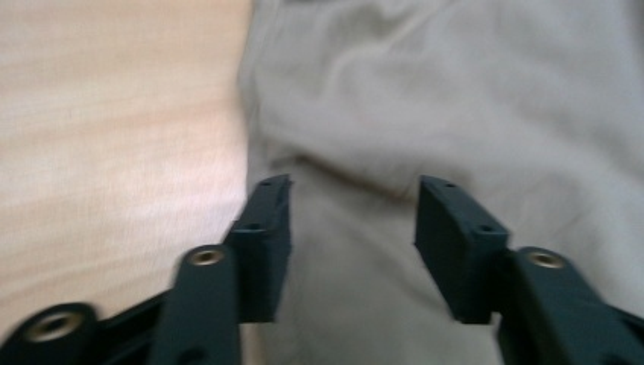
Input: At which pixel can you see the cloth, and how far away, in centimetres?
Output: (456,114), 17.8 cm
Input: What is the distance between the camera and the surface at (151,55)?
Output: The depth is 18.0 cm.
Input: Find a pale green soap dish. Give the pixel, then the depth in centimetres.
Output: I can't see the pale green soap dish here.
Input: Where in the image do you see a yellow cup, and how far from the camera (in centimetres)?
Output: I can't find the yellow cup in this picture.
